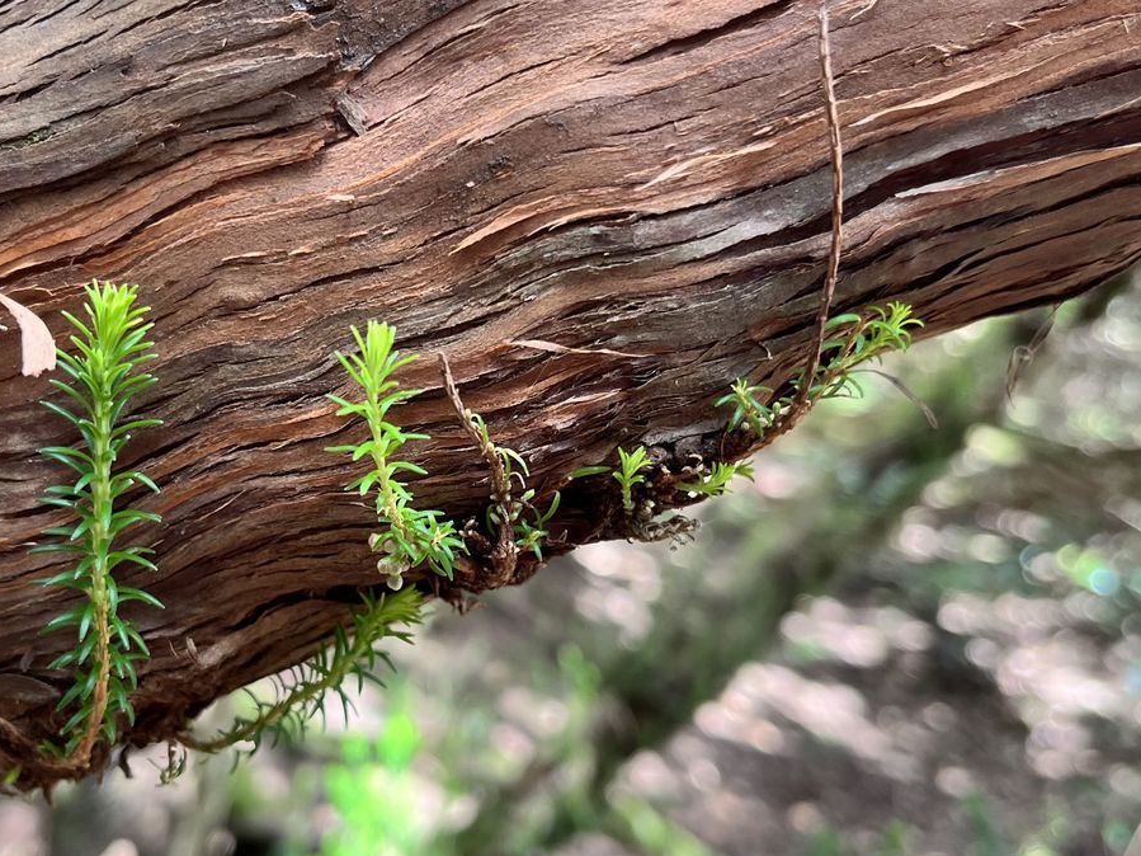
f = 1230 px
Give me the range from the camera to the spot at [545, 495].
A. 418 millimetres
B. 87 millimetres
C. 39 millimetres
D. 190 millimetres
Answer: D
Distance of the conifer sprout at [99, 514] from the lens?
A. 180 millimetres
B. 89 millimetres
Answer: A
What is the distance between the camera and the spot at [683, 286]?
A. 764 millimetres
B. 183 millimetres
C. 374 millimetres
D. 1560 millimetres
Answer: B
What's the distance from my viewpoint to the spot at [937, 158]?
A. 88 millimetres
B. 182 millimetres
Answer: B
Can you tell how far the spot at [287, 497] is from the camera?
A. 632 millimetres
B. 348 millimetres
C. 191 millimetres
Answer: C
